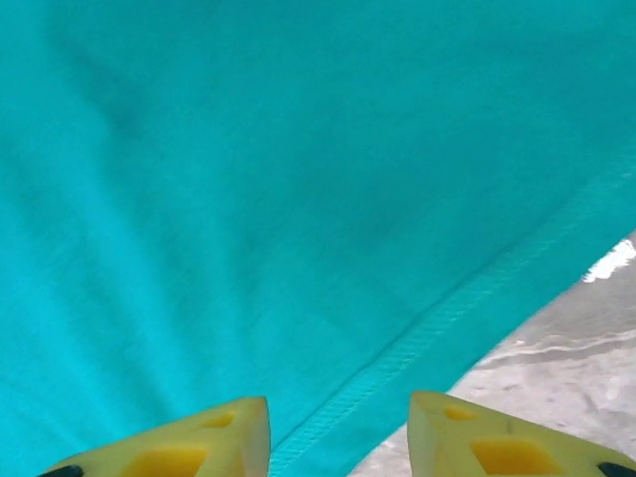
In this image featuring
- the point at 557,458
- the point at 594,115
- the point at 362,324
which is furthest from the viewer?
the point at 362,324

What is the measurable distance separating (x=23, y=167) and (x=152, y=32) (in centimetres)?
5.8

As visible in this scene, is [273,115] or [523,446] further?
[273,115]

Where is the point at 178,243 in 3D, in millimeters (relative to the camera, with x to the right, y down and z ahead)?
(-41, 2, 137)

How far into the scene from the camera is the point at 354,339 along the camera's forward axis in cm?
13.3

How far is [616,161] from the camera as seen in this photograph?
0.11 meters

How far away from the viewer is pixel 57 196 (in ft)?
0.46

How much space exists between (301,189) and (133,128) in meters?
0.05

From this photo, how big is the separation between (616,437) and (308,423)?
88 millimetres

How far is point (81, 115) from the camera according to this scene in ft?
0.44

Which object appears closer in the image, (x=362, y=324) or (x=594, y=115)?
(x=594, y=115)

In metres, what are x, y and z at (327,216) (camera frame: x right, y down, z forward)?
(0.003, -0.006, 0.127)

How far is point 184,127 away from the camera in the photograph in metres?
0.13

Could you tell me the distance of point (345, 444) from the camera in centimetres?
14.1

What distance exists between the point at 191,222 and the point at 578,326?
0.362 feet

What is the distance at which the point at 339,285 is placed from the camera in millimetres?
131

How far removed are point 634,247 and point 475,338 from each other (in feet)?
0.15

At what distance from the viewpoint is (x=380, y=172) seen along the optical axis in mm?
122

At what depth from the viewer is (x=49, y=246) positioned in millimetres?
146

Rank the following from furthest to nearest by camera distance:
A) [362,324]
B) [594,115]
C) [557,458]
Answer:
[362,324], [594,115], [557,458]

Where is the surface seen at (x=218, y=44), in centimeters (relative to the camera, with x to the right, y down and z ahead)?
(-2.6, -5.1, 12.3)

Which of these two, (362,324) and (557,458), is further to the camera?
(362,324)

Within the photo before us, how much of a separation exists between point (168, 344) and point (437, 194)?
9.2cm
